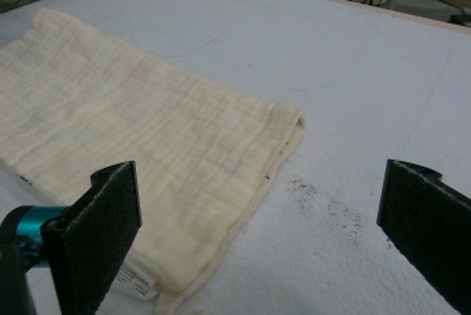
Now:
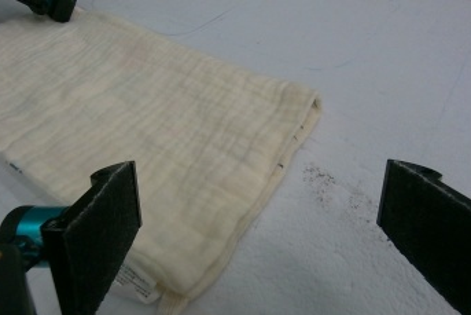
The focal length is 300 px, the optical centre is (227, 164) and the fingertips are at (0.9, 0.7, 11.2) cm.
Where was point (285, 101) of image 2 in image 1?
[272, 119]
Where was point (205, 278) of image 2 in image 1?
[198, 278]
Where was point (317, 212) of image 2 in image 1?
[299, 219]
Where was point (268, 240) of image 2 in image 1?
[254, 243]
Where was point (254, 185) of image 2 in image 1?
[244, 195]
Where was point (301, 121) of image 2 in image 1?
[286, 138]
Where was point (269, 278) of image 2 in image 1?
[255, 277]
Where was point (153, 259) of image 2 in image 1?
[152, 260]
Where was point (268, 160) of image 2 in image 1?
[256, 173]
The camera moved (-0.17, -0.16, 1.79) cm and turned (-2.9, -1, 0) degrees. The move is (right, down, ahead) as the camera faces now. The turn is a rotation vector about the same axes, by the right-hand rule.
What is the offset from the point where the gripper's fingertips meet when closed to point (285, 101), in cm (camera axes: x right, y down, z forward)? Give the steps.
Same point in image 1: (272, 119)
Lens distortion: small
Without the rotation = (272, 119) rotated by (2.9, 1, 0) degrees = (278, 103)
Disparity in x = 278 − 285 = -7 px, too small to triangulate
Depth by eye ≈ 19.8 cm
Right of the camera = (x − centre x) × depth / focal length = (285 − 227) × 19.8 / 300 = 3.8 cm
Down from the camera = (y − centre y) × depth / focal length = (101 − 164) × 19.8 / 300 = -4.2 cm
Offset = (right, down, depth) − fingertips = (3.8, -4.2, 19.8) − (0.9, 0.7, 11.2) = (2.9, -4.9, 8.6) cm
If I closed now, would that point be between the fingertips? no
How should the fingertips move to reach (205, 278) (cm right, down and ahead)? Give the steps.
Same point in image 1: (198, 278)
Lens distortion: small
Without the rotation = (198, 278) rotated by (2.9, 1, 0) degrees = (204, 261)
Disparity in y = 261 − 278 = -17 px
Pixels from centre = 261 − 164 = 97 px
Depth = (focal length × move down − pixels from centre × move ahead) / disparity = (300 × (-0.16) − 97 × 1.79) / (-17) = (-48 − 173.63) / (-17) = -221.63 / (-17) = 13.0 cm
Right of the camera = (x − centre x) × depth / focal length = (205 − 227) × 13.0 / 300 = -1.0 cm
Down from the camera = (y − centre y) × depth / focal length = (278 − 164) × 13.0 / 300 = 4.9 cm
Offset = (right, down, depth) − fingertips = (-1.0, 4.9, 13.0) − (0.9, 0.7, 11.2) = (-1.9, 4.2, 1.8) cm
If I closed now, would that point be between the fingertips? no
